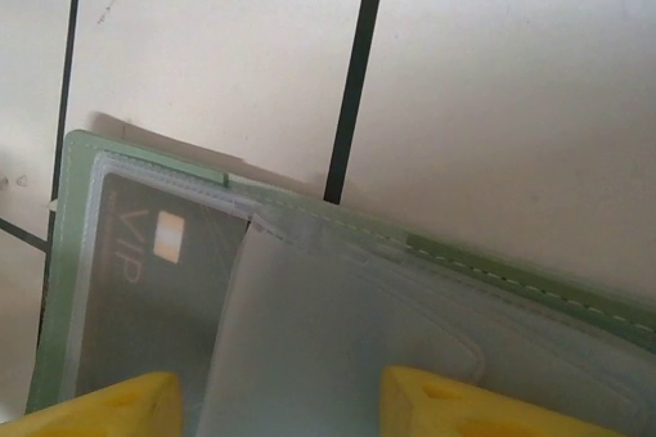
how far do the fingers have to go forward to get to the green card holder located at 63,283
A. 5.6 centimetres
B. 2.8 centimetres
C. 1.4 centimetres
A
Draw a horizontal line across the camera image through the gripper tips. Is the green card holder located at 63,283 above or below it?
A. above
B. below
A
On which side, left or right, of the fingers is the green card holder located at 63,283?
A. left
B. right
A
